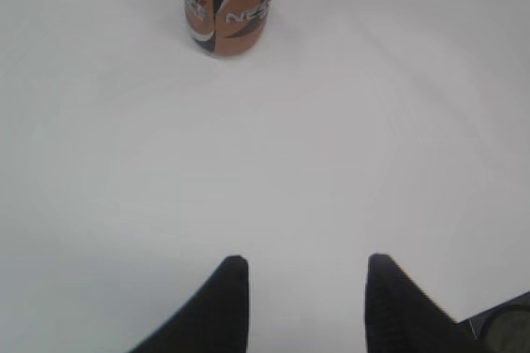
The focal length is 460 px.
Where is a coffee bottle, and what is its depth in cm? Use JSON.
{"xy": [229, 4], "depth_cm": 27.7}
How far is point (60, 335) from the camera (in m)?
0.289
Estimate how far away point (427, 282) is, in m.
0.347
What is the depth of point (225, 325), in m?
0.090
